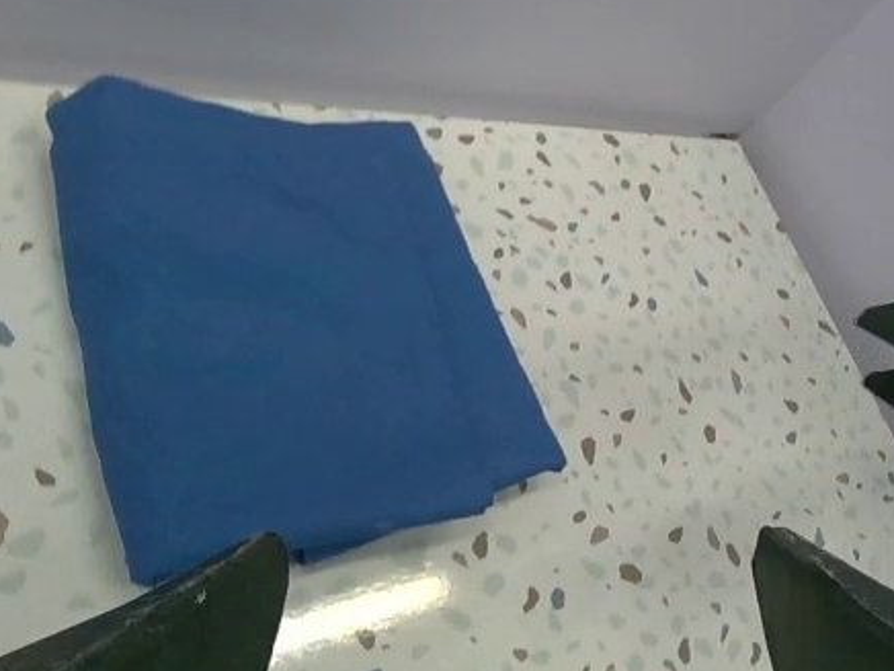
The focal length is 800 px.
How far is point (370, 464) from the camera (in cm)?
48.0
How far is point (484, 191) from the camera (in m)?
0.706
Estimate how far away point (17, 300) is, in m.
0.457
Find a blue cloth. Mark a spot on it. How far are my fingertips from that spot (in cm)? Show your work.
Where the fingertips would meet: at (520, 535), depth ≈ 14.8 cm
Blue cloth: at (308, 376), depth ≈ 48.4 cm
Forward = object depth − fingertip depth = 48.4 − 14.8 = 33.6 cm
Right of the fingertips ≈ -14.7 cm
Down from the fingertips ≈ -4.0 cm
Straight-line distance = √(forward² + right² + down²) = √(33.6² + (-14.7)² + (-4.0)²) = 36.9 cm
